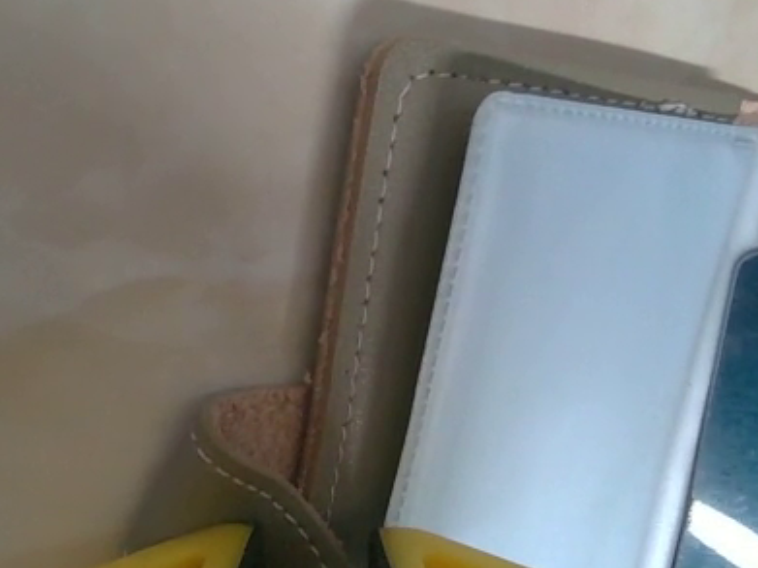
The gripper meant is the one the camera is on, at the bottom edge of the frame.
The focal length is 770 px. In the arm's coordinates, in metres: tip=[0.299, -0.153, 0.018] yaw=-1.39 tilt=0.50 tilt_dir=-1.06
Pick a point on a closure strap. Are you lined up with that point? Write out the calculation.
Closure strap: at (284, 481)
Going straight down, the gripper lands at: (315, 562)
Offset right in the picture ≈ -0.005 m
Offset up in the picture ≈ 0.012 m
Picture right, in the arm's axes = (cos(yaw), sin(yaw)) = (cos(-1.39), sin(-1.39)) = (0.180, -0.984)
Picture up, in the arm's axes = (-sin(yaw), cos(yaw)) = (0.984, 0.180)
Move = offset right × picture right + offset up × picture up = -0.005 × (0.180, -0.984) + 0.012 × (0.984, 0.180) = (0.011, 0.007) m
Target = tip + move = (0.299, -0.153) + (0.011, 0.007) = (0.310, -0.146) m
Length of the move = √(0.011² + 0.007²) = 0.013 m
Lined up (within 0.02 m)? 0.013 < 0.02, so yes
